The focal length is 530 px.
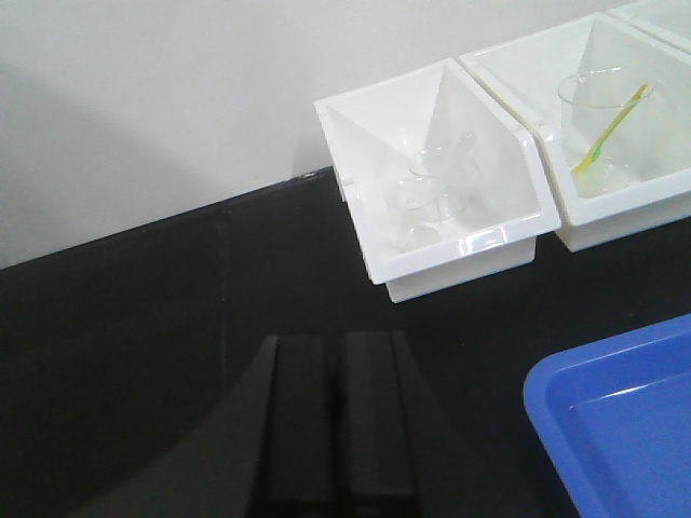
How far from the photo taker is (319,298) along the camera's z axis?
51.3cm

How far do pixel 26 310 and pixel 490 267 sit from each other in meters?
0.524

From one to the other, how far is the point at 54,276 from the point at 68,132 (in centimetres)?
18.3

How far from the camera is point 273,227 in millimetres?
625

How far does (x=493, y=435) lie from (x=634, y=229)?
0.738 feet

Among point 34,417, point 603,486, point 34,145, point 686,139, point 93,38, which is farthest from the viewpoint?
point 34,145

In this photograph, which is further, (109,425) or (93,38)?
(93,38)

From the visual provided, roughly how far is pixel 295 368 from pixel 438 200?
0.468 meters

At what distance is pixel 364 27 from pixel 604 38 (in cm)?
24.7

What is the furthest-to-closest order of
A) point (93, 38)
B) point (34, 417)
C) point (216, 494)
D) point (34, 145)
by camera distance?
point (34, 145) > point (93, 38) > point (34, 417) > point (216, 494)

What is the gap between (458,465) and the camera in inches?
2.96

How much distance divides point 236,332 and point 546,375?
0.917 ft

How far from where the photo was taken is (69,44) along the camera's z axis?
22.09 inches

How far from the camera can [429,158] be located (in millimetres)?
601

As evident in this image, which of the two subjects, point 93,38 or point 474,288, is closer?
point 474,288

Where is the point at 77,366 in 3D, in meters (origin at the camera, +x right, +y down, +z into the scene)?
(-0.252, 0.128, 0.531)

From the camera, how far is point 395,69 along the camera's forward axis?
628 mm

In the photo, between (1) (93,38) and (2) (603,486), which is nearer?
(2) (603,486)

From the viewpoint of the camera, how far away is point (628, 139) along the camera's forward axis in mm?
517

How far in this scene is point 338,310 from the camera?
19.41 inches

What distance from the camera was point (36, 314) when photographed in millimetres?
617

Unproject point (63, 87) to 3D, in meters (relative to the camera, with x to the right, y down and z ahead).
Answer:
(-0.293, -0.163, 0.585)

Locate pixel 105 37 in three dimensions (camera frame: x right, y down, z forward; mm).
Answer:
(-238, -210, 562)
